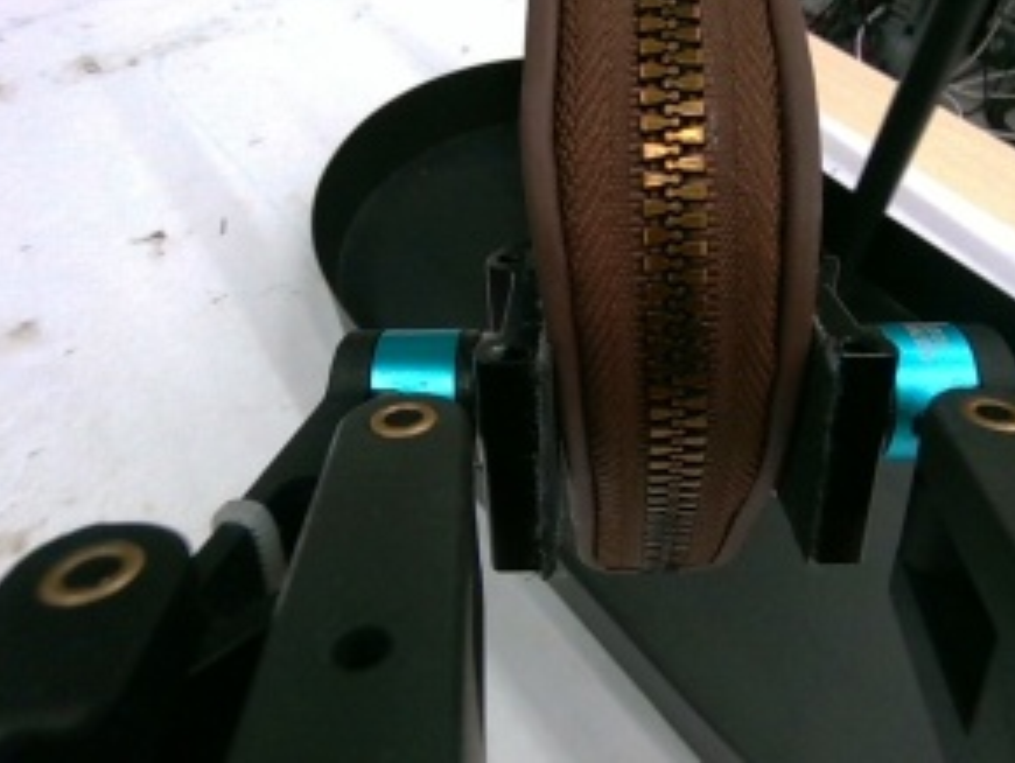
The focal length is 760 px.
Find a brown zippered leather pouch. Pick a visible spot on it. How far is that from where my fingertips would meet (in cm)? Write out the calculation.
Where the fingertips would meet: at (654, 386), depth ≈ 11.2 cm
Brown zippered leather pouch: at (670, 99), depth ≈ 7.8 cm
Ahead = object depth − fingertip depth = 7.8 − 11.2 = -3.4 cm
Right of the fingertips ≈ -0.1 cm
Down from the fingertips ≈ -3.2 cm
Straight-line distance = √(ahead² + right² + down²) = √((-3.4)² + (-0.1)² + (-3.2)²) = 4.7 cm
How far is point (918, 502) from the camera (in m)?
0.080
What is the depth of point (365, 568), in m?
0.056
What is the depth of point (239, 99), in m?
0.318
